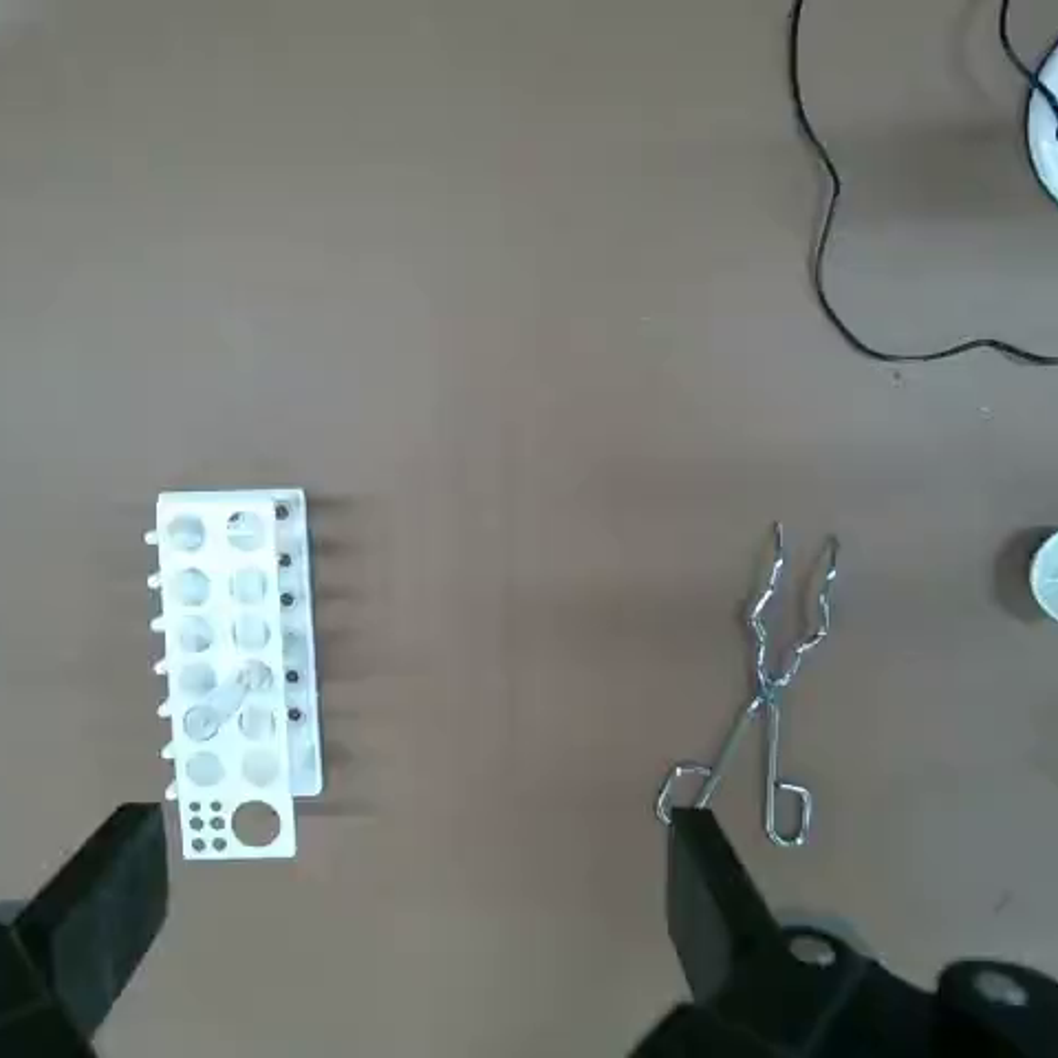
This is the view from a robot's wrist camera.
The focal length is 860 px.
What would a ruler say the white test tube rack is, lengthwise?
22.4 centimeters.
